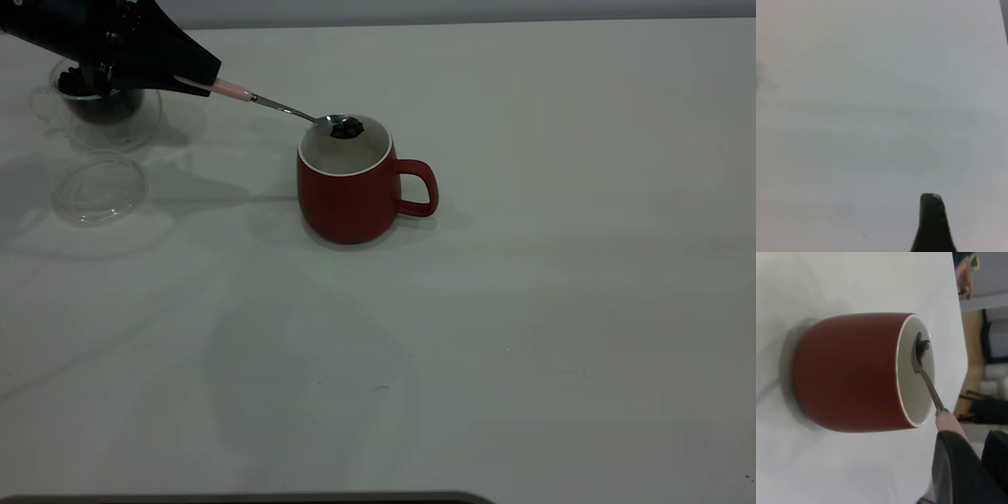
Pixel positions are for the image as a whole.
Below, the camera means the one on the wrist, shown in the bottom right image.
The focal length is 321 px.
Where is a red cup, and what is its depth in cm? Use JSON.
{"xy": [849, 372], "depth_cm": 21.7}
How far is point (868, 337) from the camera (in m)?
0.217
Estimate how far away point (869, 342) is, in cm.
21.4
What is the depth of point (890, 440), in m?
0.408
